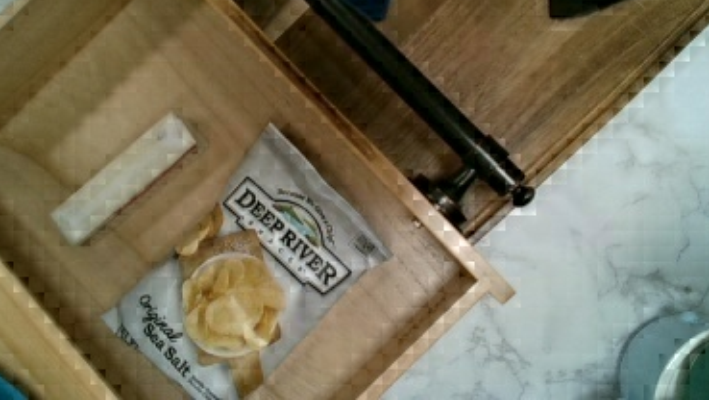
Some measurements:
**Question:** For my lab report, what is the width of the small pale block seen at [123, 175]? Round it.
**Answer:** 3 centimeters

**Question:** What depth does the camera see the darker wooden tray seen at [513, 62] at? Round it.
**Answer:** 46 centimeters

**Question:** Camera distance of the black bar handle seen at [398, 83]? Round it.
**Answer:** 39 centimeters

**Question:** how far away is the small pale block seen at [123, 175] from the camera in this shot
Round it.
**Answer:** 42 centimeters

